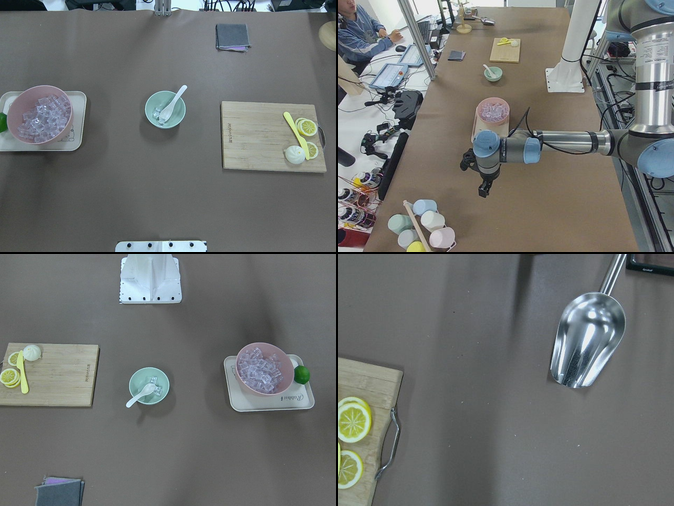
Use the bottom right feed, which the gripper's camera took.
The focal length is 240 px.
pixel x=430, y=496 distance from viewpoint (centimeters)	39.2
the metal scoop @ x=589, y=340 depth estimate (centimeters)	38.5
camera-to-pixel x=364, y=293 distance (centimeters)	42.6
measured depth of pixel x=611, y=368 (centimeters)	40.5
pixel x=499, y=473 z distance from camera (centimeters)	39.3
